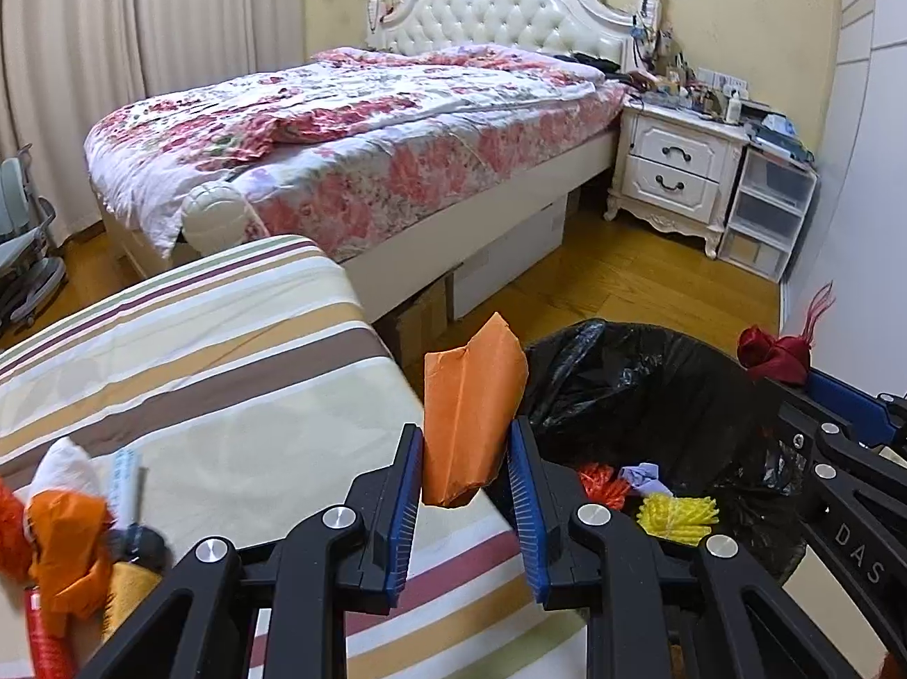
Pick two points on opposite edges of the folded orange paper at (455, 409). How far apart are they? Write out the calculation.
True size ~ 2.7 cm
Edges: (424, 408), (515, 411)
Apparent size = sqrt((515 - 424)**2 + (411 - 408)**2) = 91 px
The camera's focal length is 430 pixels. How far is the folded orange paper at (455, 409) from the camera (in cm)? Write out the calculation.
Depth = focal length * true size / apparent size = 430 * 2.7 / 91 = 12.8 cm
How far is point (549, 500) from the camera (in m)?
0.084
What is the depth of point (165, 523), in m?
0.147
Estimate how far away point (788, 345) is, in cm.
14.0
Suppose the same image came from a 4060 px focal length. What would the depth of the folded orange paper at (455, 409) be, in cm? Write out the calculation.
Depth = focal length * true size / apparent size = 4060 * 2.7 / 91 = 120.5 cm
